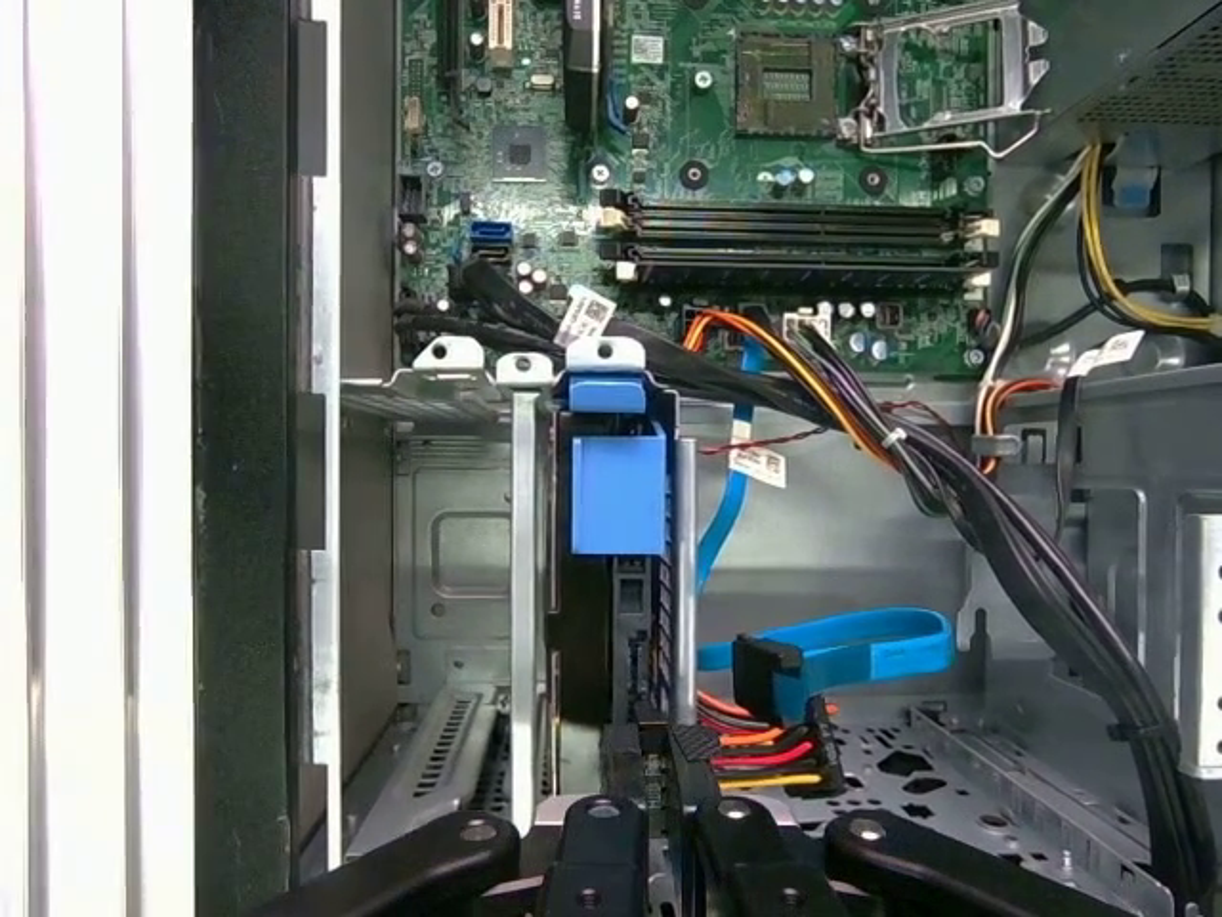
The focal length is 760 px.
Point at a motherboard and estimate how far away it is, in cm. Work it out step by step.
Location: (652, 157)
Endpoints: (400, 189), (988, 189)
Size in the image = 988 - 400 = 588 px
True size ≈ 24.3 cm
Depth = focal length × true size / size in the image = 760 × 24.3 / 588 = 31.4 cm
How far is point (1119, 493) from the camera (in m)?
0.242
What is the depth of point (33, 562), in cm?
31.7
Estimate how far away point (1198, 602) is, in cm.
17.2
